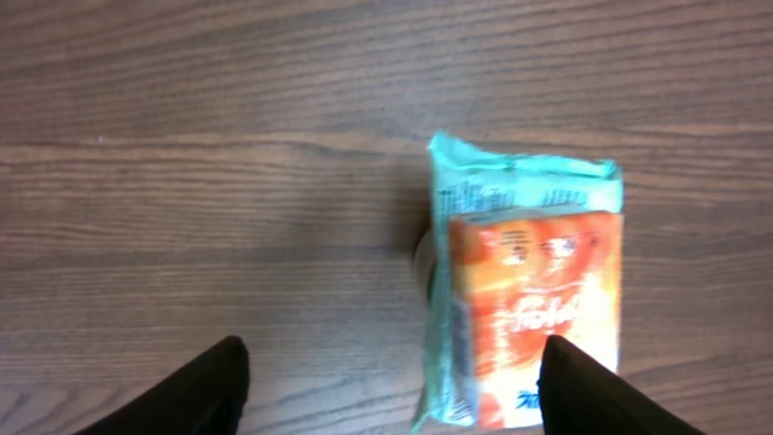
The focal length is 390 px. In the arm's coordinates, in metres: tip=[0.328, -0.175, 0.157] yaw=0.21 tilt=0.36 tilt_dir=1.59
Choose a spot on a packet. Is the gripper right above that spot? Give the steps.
Packet: at (540, 187)
Where the gripper would land: (367, 245)
Gap right in the image ≈ 0.063 m
Gap up in the image ≈ 0.041 m
Image right, in the arm's axes = (cos(yaw), sin(yaw)) = (cos(0.21), sin(0.21)) = (0.978, 0.208)
Image up, in the arm's axes = (-sin(yaw), cos(yaw)) = (-0.208, 0.978)
Move = gap right × image right + gap up × image up = 0.063 × (0.978, 0.208) + 0.041 × (-0.208, 0.978) = (0.053, 0.053) m
New position = tip + move = (0.328, -0.175) + (0.053, 0.053) = (0.381, -0.122) m
Distance to move = √(0.053² + 0.053²) = 0.075 m
Lined up (within 0.02 m)? 0.075 ≥ 0.02, so no
